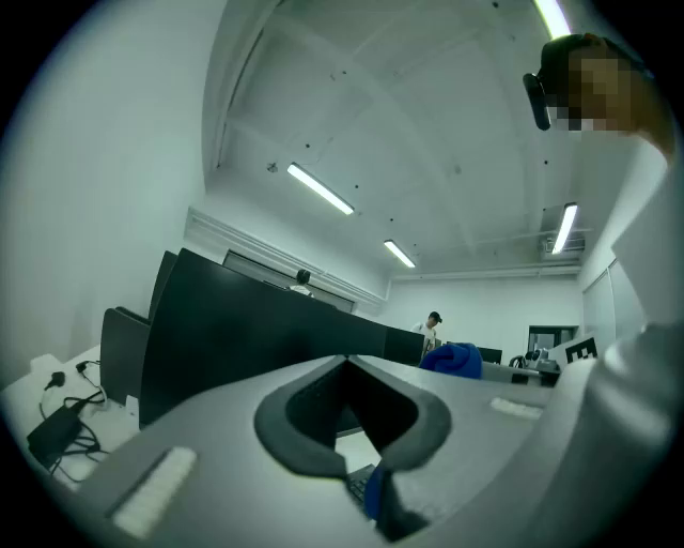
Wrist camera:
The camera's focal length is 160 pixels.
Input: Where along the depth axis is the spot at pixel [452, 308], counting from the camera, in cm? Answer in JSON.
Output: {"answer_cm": 324.3}
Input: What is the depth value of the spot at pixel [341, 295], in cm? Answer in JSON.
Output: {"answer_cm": 429.2}
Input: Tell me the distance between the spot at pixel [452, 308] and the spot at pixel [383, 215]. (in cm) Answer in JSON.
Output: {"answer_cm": 260.0}
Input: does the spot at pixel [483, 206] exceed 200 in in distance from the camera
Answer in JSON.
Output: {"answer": false}
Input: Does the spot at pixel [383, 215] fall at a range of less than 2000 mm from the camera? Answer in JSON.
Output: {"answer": false}
